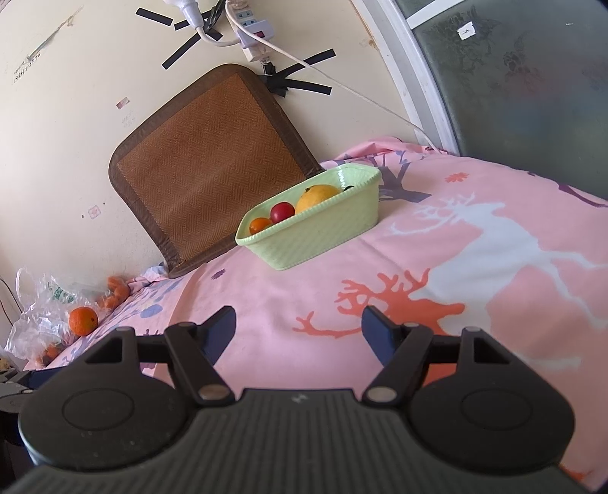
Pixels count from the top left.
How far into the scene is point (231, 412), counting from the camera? Approximately 0.047m.
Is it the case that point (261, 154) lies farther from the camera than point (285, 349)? Yes.
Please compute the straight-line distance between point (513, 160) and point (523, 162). Approximately 0.025m.
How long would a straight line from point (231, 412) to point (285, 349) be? Approximately 0.154m.
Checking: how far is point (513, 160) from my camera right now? Approximately 0.353m.
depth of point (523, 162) Approximately 0.330m.
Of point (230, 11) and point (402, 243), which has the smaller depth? Point (402, 243).
